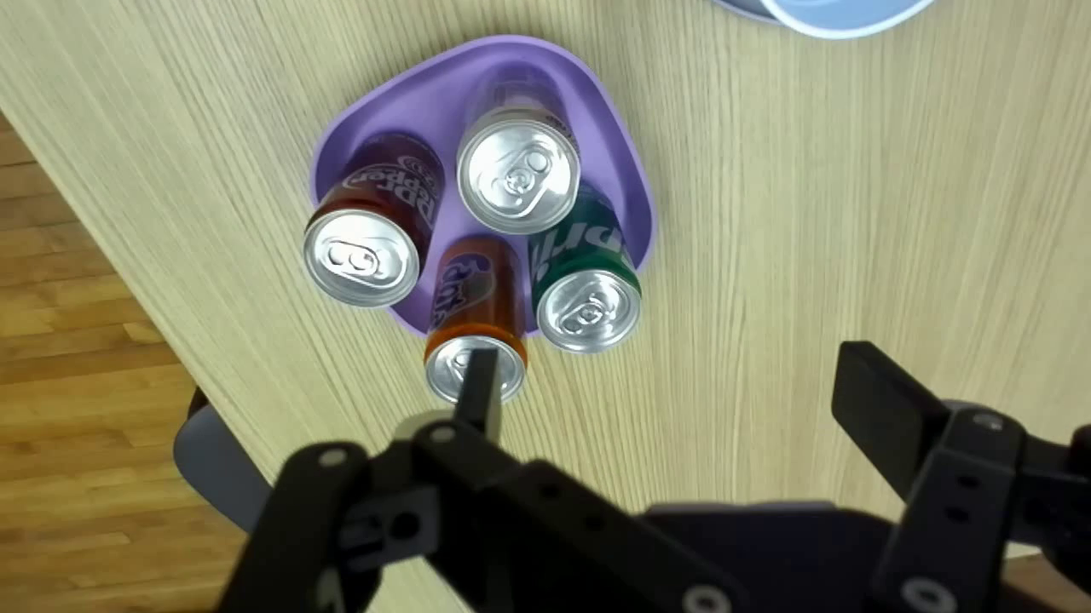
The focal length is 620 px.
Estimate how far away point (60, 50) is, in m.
0.334
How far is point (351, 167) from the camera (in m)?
0.329
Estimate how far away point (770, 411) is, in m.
0.512
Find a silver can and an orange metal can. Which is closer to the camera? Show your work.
Silver can: at (516, 147), depth ≈ 26.3 cm
Orange metal can: at (475, 322), depth ≈ 33.0 cm
Compare the depths: 26.3 < 33.0
Answer: silver can
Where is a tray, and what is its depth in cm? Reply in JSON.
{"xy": [418, 103], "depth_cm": 35.1}
